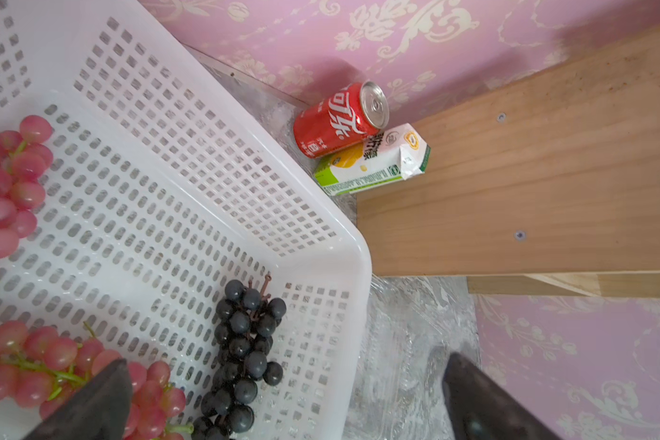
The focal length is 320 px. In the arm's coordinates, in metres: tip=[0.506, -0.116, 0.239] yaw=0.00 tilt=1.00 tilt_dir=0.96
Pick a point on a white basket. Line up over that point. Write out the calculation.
White basket: pixel (5, 33)
Where the gripper would land: (106, 323)
Error right in the image ≈ -0.092 m
Error up in the image ≈ 0.160 m
Image right, in the arm's axes = (cos(yaw), sin(yaw)) = (cos(0.00), sin(0.00)) = (1.000, 0.000)
Image up, in the arm's axes = (-sin(yaw), cos(yaw)) = (0.000, 1.000)
Move = error right * image right + error up * image up = -0.092 * (1.000, 0.000) + 0.160 * (0.000, 1.000) = (-0.092, 0.160) m
Target = tip + move = (0.506, -0.116) + (-0.092, 0.160) = (0.414, 0.044) m
Length of the move = sqrt((-0.092)^2 + 0.160^2) = 0.185 m
Lined up to begin with (within 0.02 m)? 0.185 >= 0.02, so no
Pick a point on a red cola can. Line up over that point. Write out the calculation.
Red cola can: pixel (350, 117)
Where the gripper would land: (106, 323)
Error right in the image ≈ 0.197 m
Error up in the image ≈ 0.199 m
Image right, in the arm's axes = (cos(yaw), sin(yaw)) = (cos(0.00), sin(0.00)) = (1.000, 0.000)
Image up, in the arm's axes = (-sin(yaw), cos(yaw)) = (0.000, 1.000)
Move = error right * image right + error up * image up = 0.197 * (1.000, 0.000) + 0.199 * (0.000, 1.000) = (0.197, 0.199) m
Target = tip + move = (0.506, -0.116) + (0.197, 0.199) = (0.703, 0.083) m
Length of the move = sqrt(0.197^2 + 0.199^2) = 0.280 m
Lined up to begin with (within 0.02 m)? 0.280 >= 0.02, so no
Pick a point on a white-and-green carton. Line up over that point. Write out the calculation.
White-and-green carton: pixel (388, 158)
Where the gripper would land: (106, 323)
Error right in the image ≈ 0.242 m
Error up in the image ≈ 0.159 m
Image right, in the arm's axes = (cos(yaw), sin(yaw)) = (cos(0.00), sin(0.00)) = (1.000, 0.000)
Image up, in the arm's axes = (-sin(yaw), cos(yaw)) = (0.000, 1.000)
Move = error right * image right + error up * image up = 0.242 * (1.000, 0.000) + 0.159 * (0.000, 1.000) = (0.242, 0.159) m
Target = tip + move = (0.506, -0.116) + (0.242, 0.159) = (0.748, 0.043) m
Length of the move = sqrt(0.242^2 + 0.159^2) = 0.290 m
Lined up to begin with (within 0.02 m)? 0.290 >= 0.02, so no
